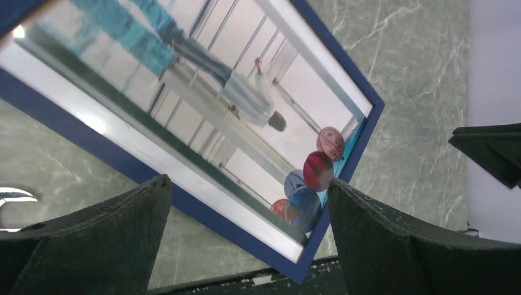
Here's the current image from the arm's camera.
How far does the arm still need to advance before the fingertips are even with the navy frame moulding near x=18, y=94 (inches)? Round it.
4

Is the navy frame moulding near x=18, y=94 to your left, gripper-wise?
Yes.

